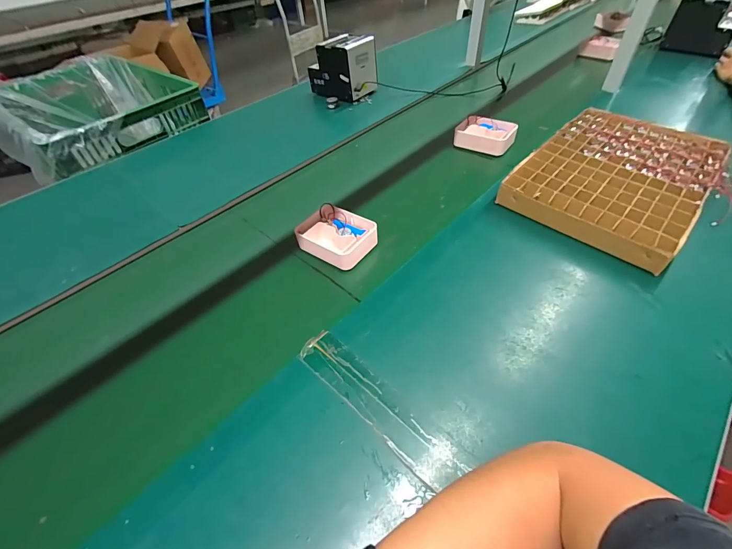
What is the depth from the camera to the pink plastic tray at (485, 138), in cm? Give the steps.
Opposite edges: (454, 129), (514, 141)
True size across the line of sight ~ 14.7 cm
Size in the image = sqrt((514 - 454)**2 + (141 - 129)**2) = 61 px
Focal length ~ 340 px
Depth = focal length * true size / size in the image = 340 * 14.7 / 61 = 81.9 cm
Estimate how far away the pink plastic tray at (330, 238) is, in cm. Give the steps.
Opposite edges: (304, 220), (369, 252)
True size across the line of sight ~ 13.2 cm
Size in the image = sqrt((369 - 304)**2 + (252 - 220)**2) = 72 px
Depth = focal length * true size / size in the image = 340 * 13.2 / 72 = 62.3 cm
